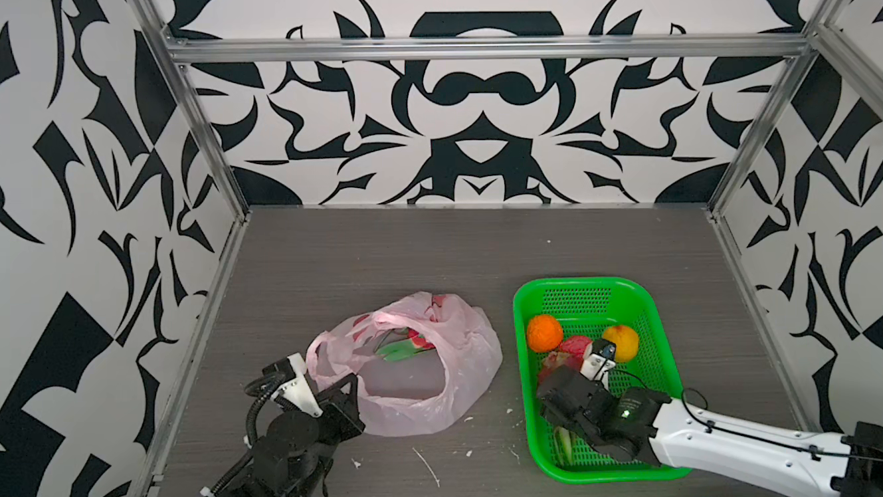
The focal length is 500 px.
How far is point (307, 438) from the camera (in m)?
0.566
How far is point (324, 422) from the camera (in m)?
0.667
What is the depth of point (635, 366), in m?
0.957
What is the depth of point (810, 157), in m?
0.970
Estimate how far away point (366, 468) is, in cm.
85.2
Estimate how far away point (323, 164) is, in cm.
119.5
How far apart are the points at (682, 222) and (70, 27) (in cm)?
125.5
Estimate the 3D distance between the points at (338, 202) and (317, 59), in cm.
37.3
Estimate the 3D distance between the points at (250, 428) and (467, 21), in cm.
78.2
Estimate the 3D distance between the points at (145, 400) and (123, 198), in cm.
36.4
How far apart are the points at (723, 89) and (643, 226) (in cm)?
36.0
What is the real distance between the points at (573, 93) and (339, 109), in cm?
50.0
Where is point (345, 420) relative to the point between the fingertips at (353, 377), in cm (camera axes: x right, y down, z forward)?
0.9, 3.5, -10.1
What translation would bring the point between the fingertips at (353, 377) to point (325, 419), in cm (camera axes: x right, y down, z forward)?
-1.5, 3.2, -10.4
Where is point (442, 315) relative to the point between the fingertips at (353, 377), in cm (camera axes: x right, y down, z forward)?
13.4, -8.4, 9.3
